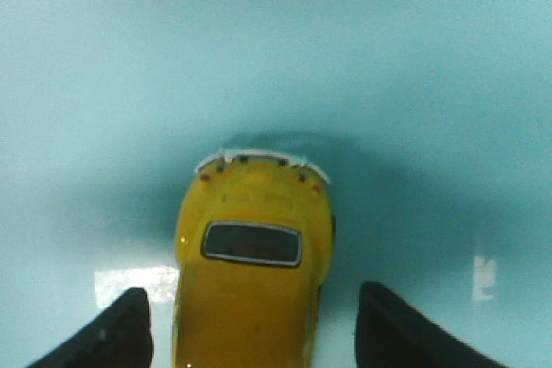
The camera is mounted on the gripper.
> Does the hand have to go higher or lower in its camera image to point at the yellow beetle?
up
